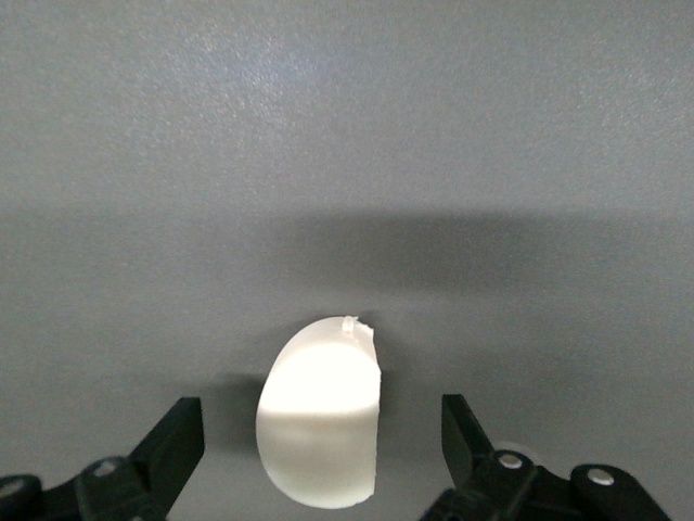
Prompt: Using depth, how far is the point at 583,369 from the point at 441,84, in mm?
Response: 128

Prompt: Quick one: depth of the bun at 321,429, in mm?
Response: 137

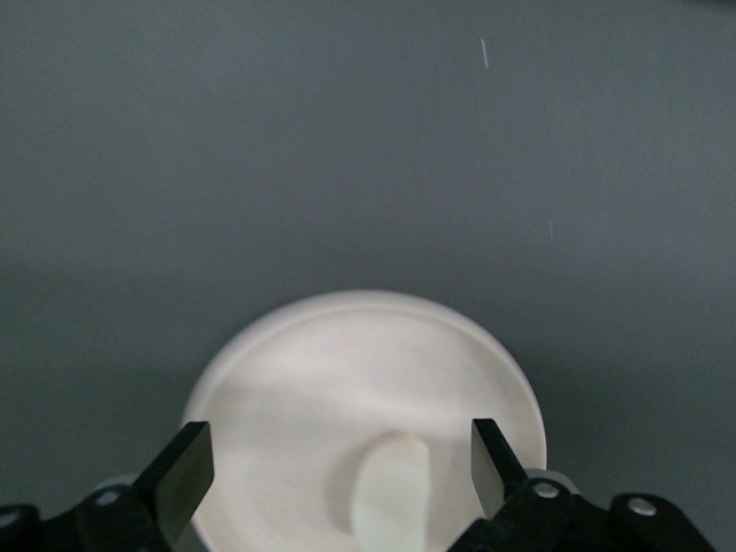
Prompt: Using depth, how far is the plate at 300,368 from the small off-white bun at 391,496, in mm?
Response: 99

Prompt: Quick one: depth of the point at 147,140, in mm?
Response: 235

